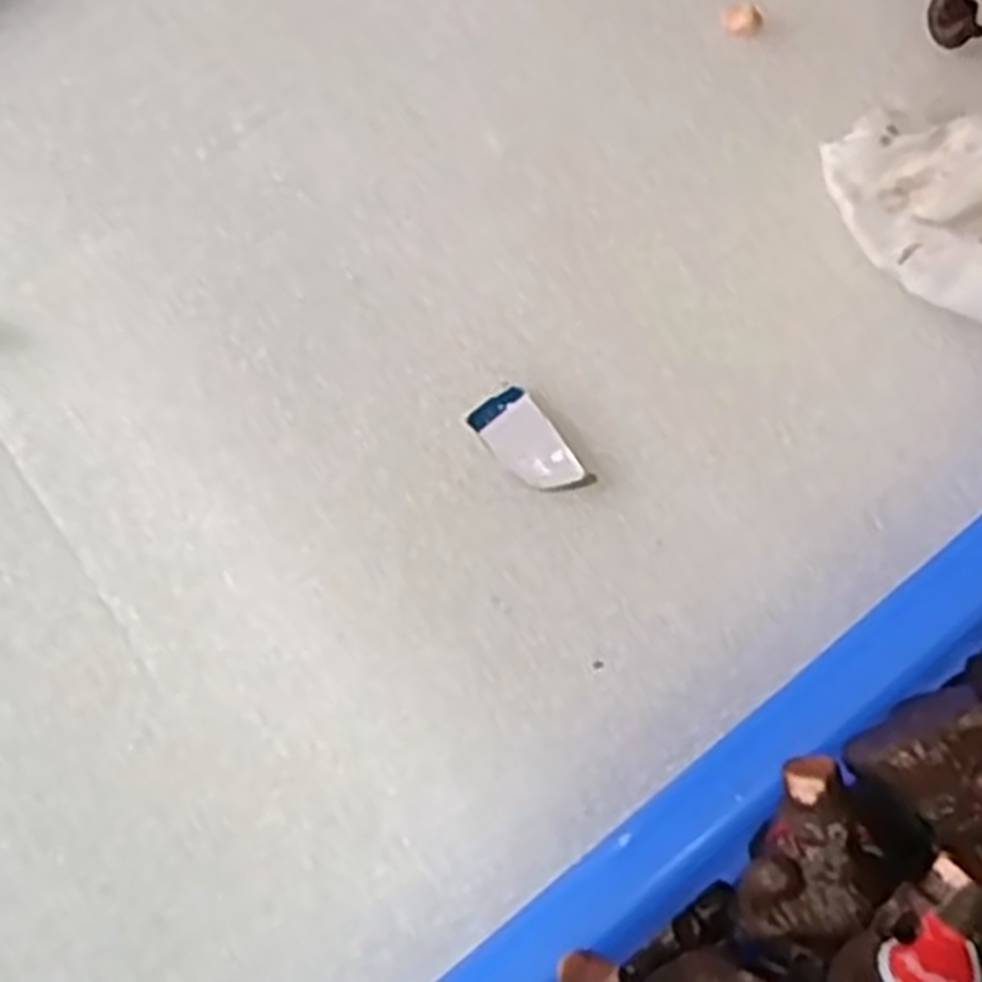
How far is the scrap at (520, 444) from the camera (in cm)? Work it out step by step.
Edge pixels: (489, 397), (565, 489)
Physical span ≈ 2.0 cm
Apparent span = √((565 − 489)² + (489 − 397)²) = 119 px
Focal length ≈ 1130 px
Distance from the camera = focal length × physical span / apparent span = 1130 × 2.0 / 119 = 19.0 cm
